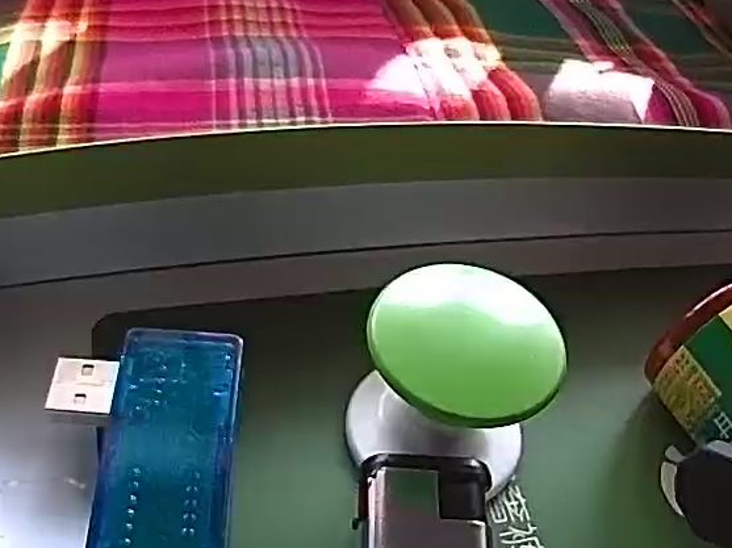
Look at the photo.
Measured from the camera, the green knob at (461, 342) is 0.131 metres away.
The green knob at (461, 342) is approximately 0.033 metres in width.
The estimated distance from the green knob at (461, 342) to the shallow green-rimmed box at (38, 252) is 0.090 metres.
In camera coordinates, the shallow green-rimmed box at (38, 252) has a depth of 0.152 metres.
